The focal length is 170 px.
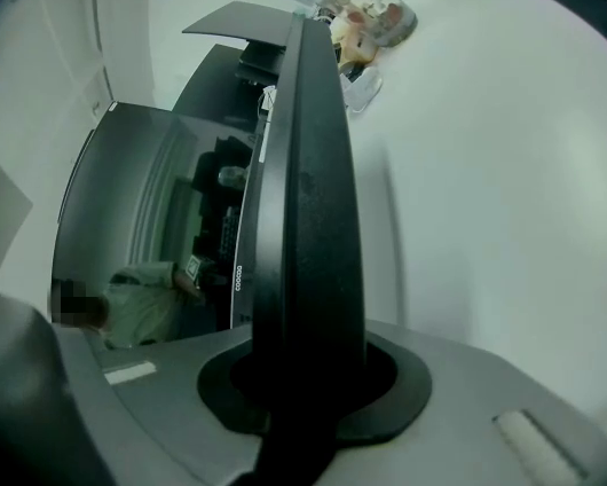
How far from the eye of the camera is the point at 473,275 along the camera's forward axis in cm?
8.9

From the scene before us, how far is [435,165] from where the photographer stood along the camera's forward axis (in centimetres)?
11.5

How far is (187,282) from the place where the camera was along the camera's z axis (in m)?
0.27

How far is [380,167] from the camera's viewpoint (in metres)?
0.17

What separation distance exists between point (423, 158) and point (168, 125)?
44.0 cm

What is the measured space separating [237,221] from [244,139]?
0.622ft

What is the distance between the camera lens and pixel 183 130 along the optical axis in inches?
10.82

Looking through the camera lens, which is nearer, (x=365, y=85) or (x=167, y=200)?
(x=365, y=85)

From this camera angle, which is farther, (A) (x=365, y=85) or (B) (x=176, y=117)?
(B) (x=176, y=117)

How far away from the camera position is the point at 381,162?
0.17 meters

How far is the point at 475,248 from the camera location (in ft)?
0.29

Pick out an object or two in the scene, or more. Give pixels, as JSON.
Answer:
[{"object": "worktop", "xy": [502, 217]}]

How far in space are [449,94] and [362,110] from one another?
13.2 centimetres

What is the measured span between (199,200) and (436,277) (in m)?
0.36

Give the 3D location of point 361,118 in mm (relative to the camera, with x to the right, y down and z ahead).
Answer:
(81, -178, 202)

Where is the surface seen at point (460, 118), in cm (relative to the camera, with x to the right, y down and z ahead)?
(13.0, -10.1, 8.8)

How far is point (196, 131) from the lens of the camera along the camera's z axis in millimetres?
287
